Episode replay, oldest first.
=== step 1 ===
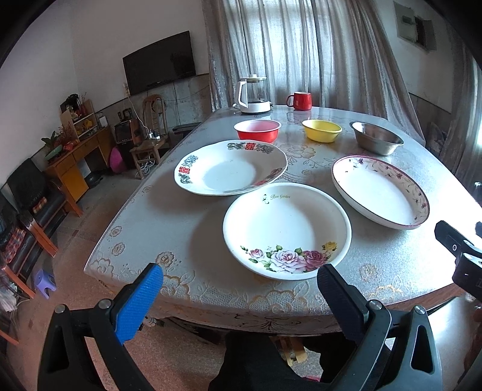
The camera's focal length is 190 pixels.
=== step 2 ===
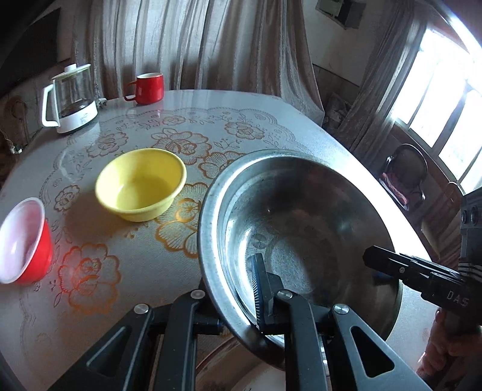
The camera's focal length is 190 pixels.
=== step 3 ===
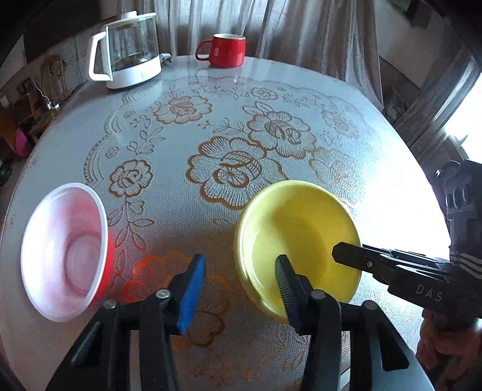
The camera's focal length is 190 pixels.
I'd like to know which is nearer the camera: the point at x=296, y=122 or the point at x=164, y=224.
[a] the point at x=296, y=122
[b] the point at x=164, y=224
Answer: b
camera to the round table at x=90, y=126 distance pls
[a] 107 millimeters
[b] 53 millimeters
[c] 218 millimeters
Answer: c
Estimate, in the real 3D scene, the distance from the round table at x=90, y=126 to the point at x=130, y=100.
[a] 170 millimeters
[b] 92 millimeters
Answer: b
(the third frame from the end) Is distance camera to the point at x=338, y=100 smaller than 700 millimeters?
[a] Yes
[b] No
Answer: b
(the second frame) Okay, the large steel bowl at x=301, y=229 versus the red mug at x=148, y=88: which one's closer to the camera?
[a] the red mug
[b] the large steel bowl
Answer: b
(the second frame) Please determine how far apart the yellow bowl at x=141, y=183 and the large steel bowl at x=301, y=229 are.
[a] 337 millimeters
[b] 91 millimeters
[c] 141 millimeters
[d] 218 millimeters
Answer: d
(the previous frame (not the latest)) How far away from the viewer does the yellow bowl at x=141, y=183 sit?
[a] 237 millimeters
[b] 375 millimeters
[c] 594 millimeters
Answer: a
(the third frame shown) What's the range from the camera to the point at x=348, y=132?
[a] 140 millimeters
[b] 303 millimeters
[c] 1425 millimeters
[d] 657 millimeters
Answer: b
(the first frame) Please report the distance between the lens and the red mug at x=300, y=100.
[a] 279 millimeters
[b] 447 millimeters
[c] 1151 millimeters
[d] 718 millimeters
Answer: d
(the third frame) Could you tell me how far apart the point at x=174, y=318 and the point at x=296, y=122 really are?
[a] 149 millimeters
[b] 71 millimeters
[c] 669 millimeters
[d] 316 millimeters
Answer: d
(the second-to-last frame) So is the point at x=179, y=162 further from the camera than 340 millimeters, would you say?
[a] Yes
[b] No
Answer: b
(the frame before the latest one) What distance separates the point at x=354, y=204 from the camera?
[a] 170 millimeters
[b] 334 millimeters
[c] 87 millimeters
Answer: a
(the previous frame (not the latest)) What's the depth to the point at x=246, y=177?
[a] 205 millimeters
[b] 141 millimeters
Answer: b
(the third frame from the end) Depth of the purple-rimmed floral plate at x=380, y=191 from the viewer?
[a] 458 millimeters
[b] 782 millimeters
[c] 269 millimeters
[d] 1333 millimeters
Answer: c
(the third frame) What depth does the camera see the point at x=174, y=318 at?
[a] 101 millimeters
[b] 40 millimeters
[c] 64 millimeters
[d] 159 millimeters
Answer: c
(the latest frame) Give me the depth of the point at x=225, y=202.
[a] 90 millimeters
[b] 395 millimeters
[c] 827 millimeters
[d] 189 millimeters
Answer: d
